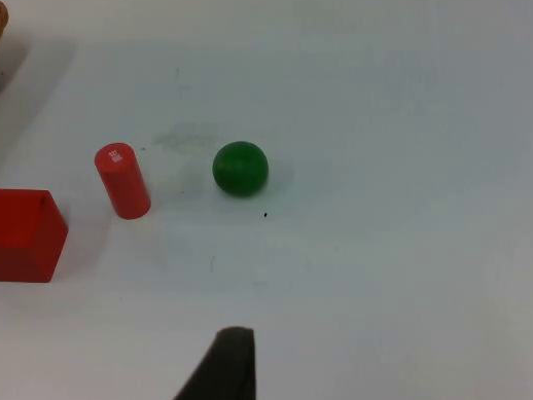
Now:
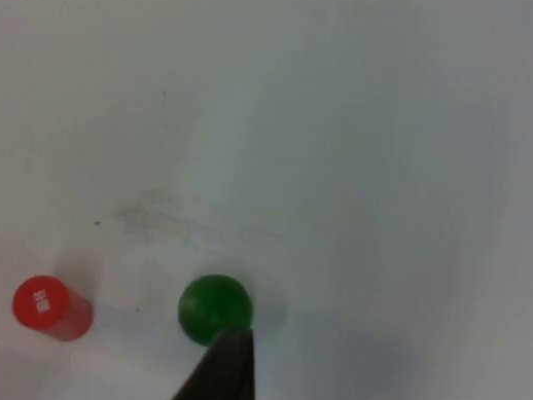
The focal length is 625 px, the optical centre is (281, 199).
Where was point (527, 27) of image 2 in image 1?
out of view
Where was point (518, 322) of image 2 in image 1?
[475, 148]
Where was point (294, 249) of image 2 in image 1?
[294, 138]
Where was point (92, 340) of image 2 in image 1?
[152, 216]
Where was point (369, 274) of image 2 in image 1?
[354, 141]
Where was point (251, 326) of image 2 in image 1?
[272, 187]
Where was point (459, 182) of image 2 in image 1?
[407, 79]
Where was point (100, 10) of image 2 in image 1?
[120, 35]
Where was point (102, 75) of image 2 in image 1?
[128, 68]
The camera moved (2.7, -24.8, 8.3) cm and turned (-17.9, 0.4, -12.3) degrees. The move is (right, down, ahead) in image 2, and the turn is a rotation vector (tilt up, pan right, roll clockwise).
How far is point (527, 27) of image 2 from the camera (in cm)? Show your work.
Same point in image 1: out of view, so can't triangulate
Depth: about 50.6 cm
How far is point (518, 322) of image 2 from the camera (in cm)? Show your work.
Same point in image 1: (475, 148)
Lens distortion: small
Corrected for the turn = (475, 148) rotated by (17.9, -0.4, 12.3) degrees = (512, -12)
Shift in y = -12 - 322 = -334 px
Pixels from centre = -12 - 199 = -211 px
Depth = (focal length * move down - pixels from centre * move ahead) / shift = (625 * (-24.8) - (-211) * 8.3) / (-334) = (-15500 - (-1751.3)) / (-334) = -13748.7 / (-334) = 41.2 cm
